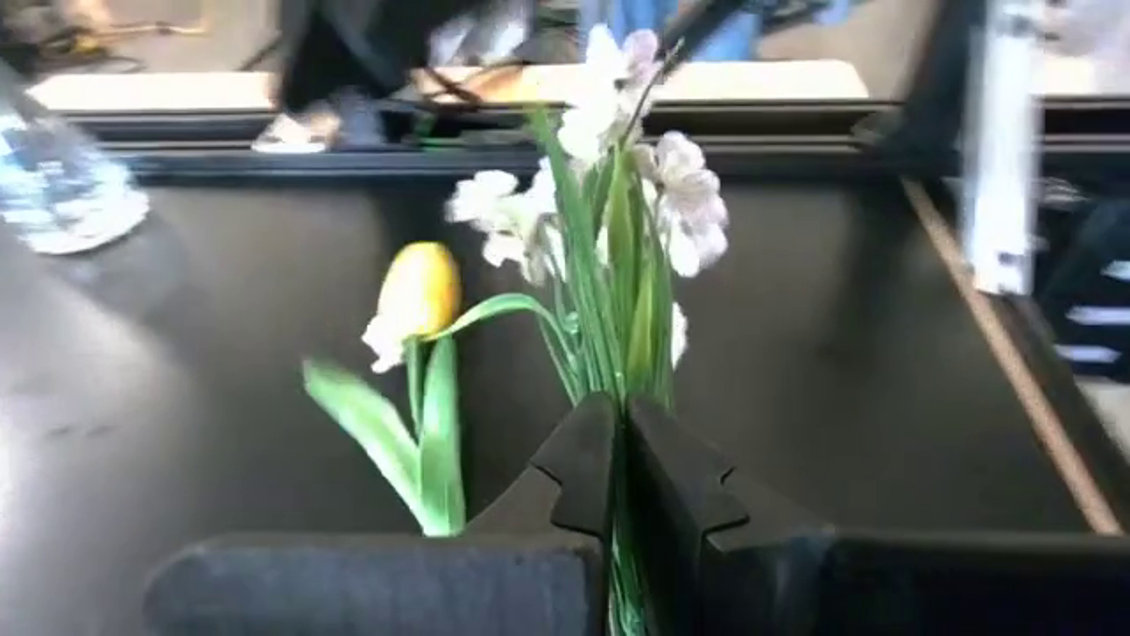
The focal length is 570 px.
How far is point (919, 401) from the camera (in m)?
0.251
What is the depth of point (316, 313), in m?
0.313
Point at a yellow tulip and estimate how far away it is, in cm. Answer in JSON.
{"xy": [421, 292], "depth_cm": 27.5}
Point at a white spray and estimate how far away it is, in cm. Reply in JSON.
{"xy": [610, 232], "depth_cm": 12.1}
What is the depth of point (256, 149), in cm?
41.5
